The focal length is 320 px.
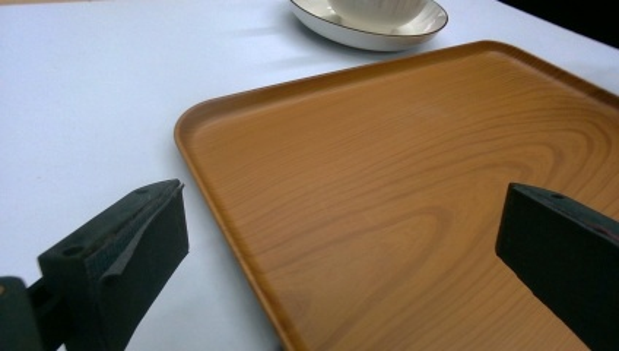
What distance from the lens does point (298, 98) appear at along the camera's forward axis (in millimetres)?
295

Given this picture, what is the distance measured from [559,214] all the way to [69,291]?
100 mm

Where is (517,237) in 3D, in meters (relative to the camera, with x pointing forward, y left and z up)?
(0.079, -0.052, -0.016)

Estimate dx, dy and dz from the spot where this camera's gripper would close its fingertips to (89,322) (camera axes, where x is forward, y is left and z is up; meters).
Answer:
(-0.057, 0.049, -0.019)

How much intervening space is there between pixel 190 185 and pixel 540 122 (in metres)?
0.328

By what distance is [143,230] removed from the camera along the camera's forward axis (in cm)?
6.7

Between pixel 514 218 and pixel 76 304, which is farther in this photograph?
pixel 514 218

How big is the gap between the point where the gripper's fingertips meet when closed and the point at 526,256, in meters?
0.058

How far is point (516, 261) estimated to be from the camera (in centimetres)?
8.0

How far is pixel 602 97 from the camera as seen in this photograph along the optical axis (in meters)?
0.342

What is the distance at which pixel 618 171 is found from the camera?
268mm

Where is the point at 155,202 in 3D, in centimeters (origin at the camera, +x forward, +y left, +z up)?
(7.4, 3.6, -0.6)

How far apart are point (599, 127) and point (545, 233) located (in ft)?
1.121

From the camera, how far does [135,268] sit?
0.065m

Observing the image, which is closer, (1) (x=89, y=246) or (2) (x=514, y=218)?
(1) (x=89, y=246)

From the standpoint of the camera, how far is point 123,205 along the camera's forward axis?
0.072 meters

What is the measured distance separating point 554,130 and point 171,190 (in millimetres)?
349

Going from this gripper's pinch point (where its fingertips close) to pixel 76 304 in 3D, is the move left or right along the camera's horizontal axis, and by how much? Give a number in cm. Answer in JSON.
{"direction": "left", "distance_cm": 5.0}

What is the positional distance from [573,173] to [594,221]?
0.822 ft

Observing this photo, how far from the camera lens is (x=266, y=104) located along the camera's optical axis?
11.12 inches

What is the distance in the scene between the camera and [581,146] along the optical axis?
0.956 feet

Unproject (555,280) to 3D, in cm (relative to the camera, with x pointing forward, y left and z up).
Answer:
(7.2, -5.6, -2.4)
